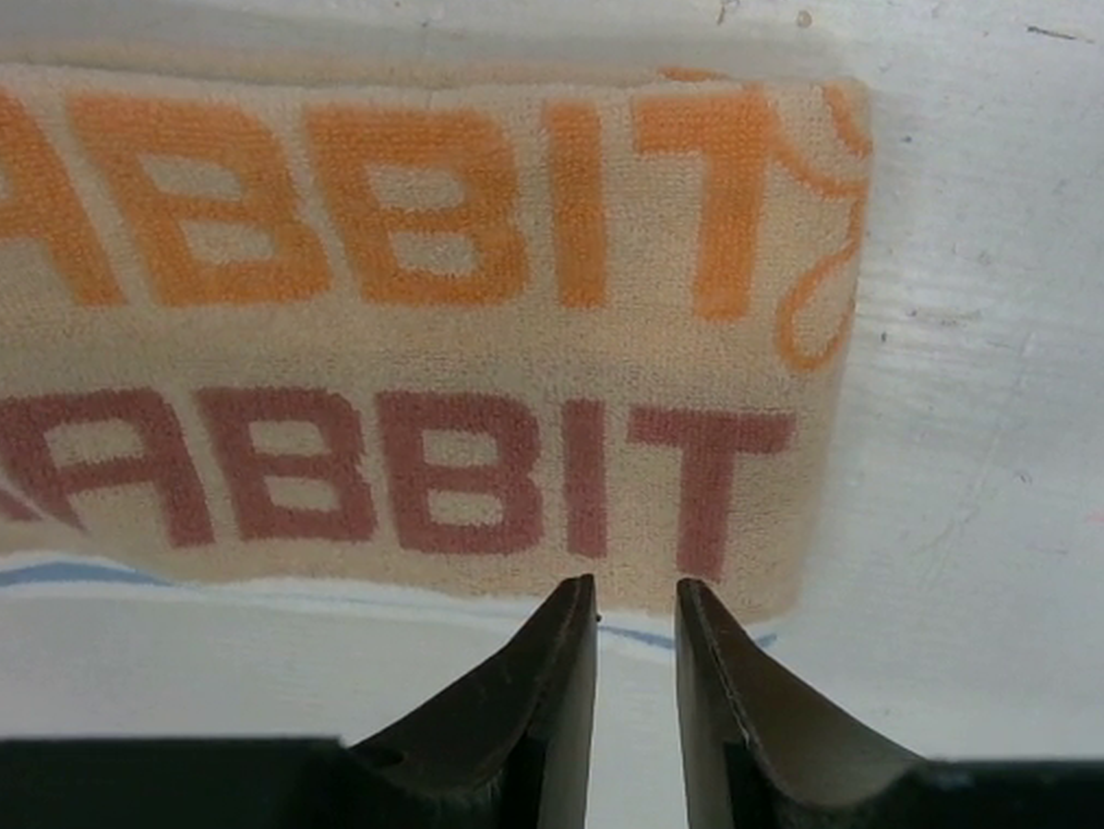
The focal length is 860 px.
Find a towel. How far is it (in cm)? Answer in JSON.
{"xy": [457, 330], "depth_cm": 17.0}
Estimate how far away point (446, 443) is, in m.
0.185
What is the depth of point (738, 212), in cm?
15.2
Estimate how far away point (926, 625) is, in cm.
23.5
